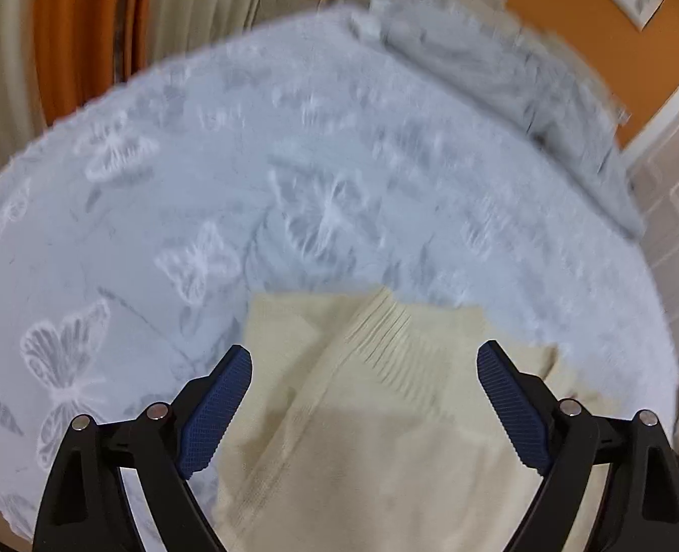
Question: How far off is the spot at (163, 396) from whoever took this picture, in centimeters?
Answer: The camera is 17.9 cm from the spot at (163, 396).

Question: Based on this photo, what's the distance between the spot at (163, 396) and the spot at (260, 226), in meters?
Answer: Estimated: 0.170 m.

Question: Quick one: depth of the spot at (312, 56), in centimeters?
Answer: It's 54.7 cm away.

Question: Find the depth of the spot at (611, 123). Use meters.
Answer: Somewhere near 1.225 m.

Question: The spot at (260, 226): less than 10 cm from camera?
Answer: No

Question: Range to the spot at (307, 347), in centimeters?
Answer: Somewhere near 23.0 cm.

